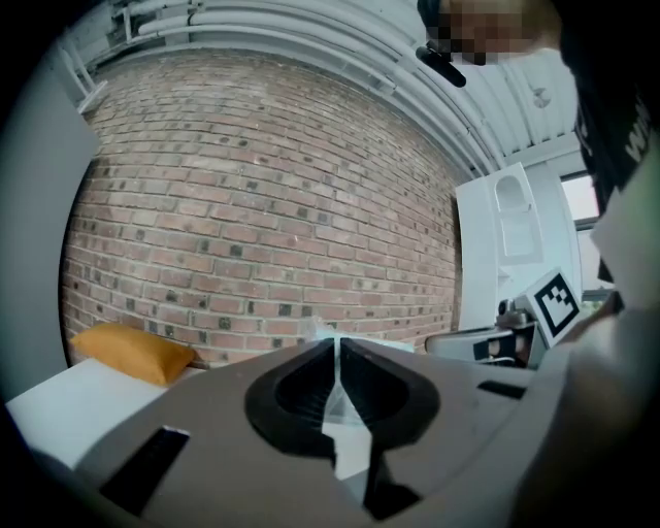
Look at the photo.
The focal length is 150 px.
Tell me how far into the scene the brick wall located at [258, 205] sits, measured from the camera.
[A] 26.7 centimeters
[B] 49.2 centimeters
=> [B]
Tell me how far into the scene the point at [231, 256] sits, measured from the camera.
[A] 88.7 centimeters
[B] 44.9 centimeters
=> [B]
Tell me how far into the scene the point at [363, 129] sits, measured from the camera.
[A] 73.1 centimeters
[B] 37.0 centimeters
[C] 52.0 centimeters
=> [A]
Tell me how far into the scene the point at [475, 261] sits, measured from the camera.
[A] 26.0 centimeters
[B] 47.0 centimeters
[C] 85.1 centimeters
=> [C]
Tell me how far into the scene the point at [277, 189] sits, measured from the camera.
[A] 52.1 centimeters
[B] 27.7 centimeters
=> [A]
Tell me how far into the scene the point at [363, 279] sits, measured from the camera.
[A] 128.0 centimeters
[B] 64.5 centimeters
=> [B]
